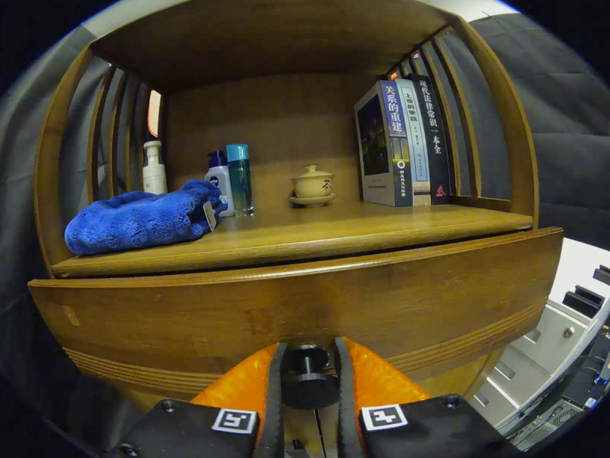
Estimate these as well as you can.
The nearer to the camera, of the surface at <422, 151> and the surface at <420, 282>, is the surface at <420, 282>.
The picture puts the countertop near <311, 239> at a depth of 18.8 cm.
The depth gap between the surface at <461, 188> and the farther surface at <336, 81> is 17.2 cm.
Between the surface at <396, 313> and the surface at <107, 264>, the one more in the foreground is the surface at <396, 313>.
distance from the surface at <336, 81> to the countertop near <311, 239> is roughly 55.3 cm
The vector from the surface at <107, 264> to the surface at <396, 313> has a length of 25.1 cm.
